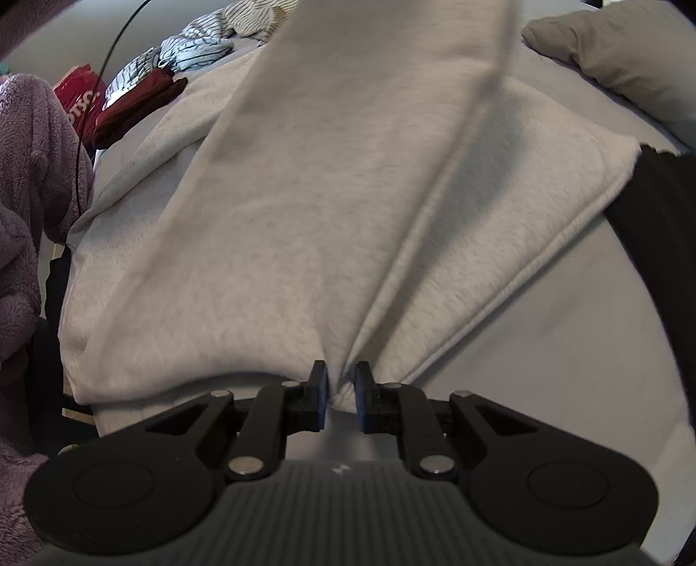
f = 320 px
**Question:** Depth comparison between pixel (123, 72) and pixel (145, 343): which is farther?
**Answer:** pixel (123, 72)

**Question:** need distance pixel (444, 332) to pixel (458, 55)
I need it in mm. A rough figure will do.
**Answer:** 184mm

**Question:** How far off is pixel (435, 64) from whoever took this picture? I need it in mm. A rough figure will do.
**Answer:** 171mm

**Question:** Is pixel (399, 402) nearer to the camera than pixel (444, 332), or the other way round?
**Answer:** pixel (399, 402)

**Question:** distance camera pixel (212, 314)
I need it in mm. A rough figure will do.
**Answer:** 172mm

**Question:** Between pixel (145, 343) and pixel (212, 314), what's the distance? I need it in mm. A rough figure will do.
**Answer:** 55mm

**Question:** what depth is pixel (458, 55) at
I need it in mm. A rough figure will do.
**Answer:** 168mm

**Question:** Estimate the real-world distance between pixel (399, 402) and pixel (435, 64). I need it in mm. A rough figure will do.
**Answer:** 205mm

